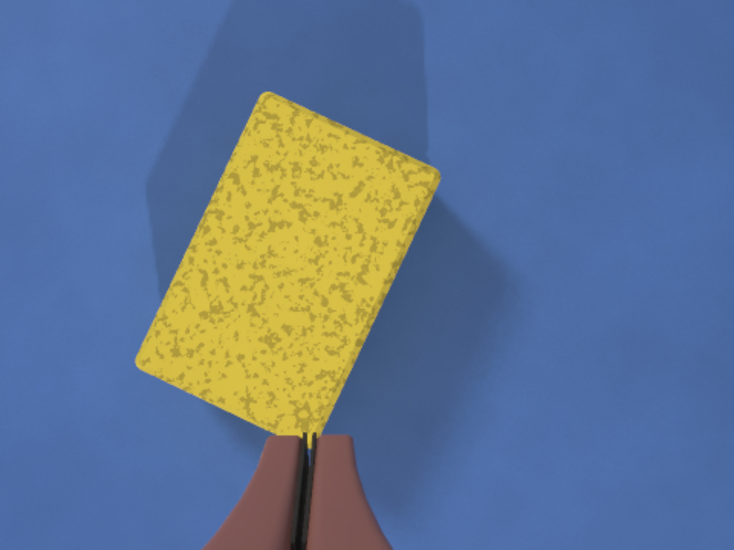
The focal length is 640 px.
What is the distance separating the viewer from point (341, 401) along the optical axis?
207mm

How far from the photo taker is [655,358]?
20.7cm

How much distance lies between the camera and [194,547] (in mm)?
207

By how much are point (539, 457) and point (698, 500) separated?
0.170 feet

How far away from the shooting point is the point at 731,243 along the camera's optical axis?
0.208 meters

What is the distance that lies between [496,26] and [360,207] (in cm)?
8.2

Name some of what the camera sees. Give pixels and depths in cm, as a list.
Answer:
- sponge [288, 269]: 17.8 cm

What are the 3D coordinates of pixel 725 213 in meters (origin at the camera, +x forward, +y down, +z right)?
(0.208, -0.020, 0.115)

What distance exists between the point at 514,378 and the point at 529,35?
0.111 m

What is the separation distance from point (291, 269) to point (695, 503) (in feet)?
0.486

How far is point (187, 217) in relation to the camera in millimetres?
209

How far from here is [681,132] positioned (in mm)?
209

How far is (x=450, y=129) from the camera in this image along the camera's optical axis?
0.209m

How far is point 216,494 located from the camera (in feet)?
0.679

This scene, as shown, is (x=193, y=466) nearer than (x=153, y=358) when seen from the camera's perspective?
No

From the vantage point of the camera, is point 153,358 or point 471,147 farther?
point 471,147

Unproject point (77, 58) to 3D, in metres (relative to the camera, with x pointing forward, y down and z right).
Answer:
(0.210, -0.071, -0.095)
